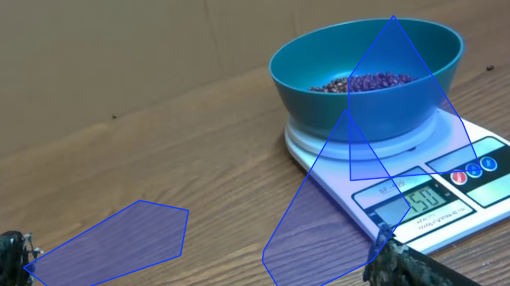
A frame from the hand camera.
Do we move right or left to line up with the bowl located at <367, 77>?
The answer is right.
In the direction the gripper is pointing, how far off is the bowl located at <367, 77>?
12 inches.
